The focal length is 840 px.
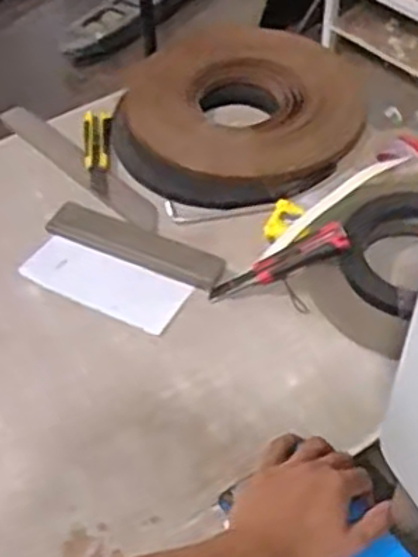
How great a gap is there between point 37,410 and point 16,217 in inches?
12.27

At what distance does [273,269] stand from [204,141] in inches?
12.04

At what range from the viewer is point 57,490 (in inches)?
34.88

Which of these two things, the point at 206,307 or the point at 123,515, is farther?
the point at 206,307

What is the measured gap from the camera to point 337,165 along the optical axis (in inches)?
46.68

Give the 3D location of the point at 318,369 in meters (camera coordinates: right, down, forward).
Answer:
(0.127, 0.105, 0.958)

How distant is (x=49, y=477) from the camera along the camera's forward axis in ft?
2.944

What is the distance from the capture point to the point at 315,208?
107.9 cm

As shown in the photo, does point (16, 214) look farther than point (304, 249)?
Yes

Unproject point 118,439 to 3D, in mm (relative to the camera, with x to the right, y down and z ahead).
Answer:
(-99, 179, 937)

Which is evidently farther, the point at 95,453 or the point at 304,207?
the point at 304,207

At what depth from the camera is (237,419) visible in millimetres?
939

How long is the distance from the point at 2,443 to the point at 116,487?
135 mm

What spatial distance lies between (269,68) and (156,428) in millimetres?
599

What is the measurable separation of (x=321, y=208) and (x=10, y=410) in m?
0.458

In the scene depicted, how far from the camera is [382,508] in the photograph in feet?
2.320

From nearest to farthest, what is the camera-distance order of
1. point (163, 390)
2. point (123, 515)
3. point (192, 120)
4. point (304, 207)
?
point (123, 515) → point (163, 390) → point (304, 207) → point (192, 120)

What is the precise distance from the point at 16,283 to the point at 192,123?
38.2 centimetres

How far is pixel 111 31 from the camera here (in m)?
2.835

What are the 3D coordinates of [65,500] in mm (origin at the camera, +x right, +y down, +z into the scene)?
(-149, 231, 880)

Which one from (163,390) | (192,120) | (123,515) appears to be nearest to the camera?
(123,515)

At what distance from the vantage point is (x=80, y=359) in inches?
39.41

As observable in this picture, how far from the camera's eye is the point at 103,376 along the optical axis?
990 mm
